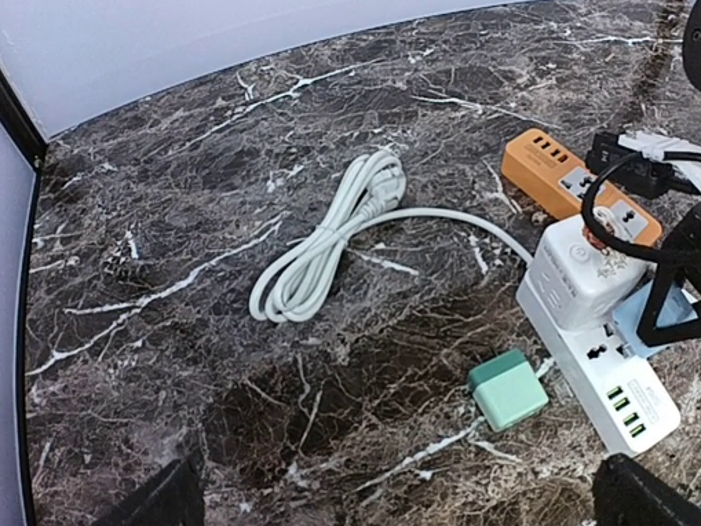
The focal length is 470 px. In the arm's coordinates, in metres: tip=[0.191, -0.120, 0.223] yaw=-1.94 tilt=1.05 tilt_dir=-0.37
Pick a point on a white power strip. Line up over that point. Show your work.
White power strip: pixel (632, 412)
Where the gripper would land: (404, 524)
Gap right in the picture ~ 0.154 m
Gap up in the picture ~ 0.059 m
Picture right, in the arm's axes = (cos(yaw), sin(yaw)) = (cos(-1.94), sin(-1.94)) = (-0.361, -0.933)
Picture up, in the arm's axes = (-sin(yaw), cos(yaw)) = (0.933, -0.361)
Move = gap right * picture right + gap up * picture up = 0.154 * (-0.361, -0.933) + 0.059 * (0.933, -0.361) = (-0.001, -0.165) m
Target = tip + move = (0.191, -0.120) + (-0.001, -0.165) = (0.190, -0.285) m
Distance to move = sqrt((-0.001)**2 + (-0.165)**2) = 0.165 m
Lined up before moving (within 0.02 m)? 0.165 >= 0.02, so no
